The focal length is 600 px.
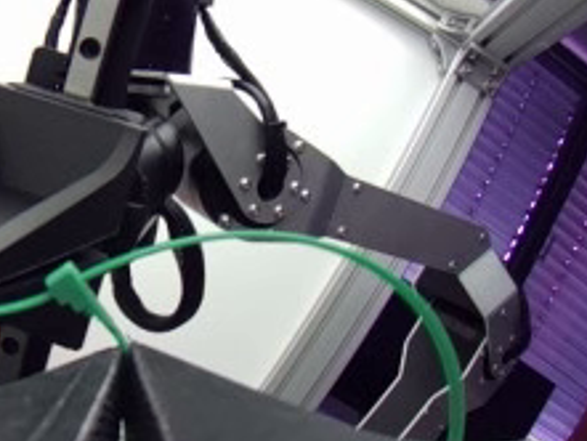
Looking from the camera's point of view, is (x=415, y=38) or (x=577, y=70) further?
(x=577, y=70)

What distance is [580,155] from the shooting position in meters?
2.574

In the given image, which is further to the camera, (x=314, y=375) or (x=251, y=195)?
(x=314, y=375)

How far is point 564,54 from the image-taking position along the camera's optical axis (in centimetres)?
264.1

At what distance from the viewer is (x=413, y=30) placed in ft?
2.800

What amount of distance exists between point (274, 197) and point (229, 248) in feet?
1.801

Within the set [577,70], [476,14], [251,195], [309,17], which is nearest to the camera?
[251,195]

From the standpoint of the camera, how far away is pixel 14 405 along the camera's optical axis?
2.48 inches

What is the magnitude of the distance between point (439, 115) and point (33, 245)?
75.9 centimetres

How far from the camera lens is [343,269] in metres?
0.799

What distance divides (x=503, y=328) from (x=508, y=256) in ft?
7.478

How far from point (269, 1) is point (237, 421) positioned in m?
0.840

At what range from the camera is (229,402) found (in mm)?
73

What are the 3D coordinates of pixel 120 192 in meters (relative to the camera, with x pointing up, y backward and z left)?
(0.007, -0.150, 0.044)

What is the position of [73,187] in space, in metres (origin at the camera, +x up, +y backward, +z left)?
(0.008, -0.138, 0.053)

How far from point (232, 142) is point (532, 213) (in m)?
2.632

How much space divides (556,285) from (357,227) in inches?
101.14

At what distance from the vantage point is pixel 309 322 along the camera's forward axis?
791 mm

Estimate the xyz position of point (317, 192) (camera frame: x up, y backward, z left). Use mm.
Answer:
(14, -308, -12)

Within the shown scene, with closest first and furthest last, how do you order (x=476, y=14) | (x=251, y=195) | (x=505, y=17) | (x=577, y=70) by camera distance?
(x=251, y=195), (x=505, y=17), (x=476, y=14), (x=577, y=70)

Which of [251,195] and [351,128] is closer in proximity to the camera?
[251,195]

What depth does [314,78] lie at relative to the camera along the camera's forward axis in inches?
32.97

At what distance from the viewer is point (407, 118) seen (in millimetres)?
850
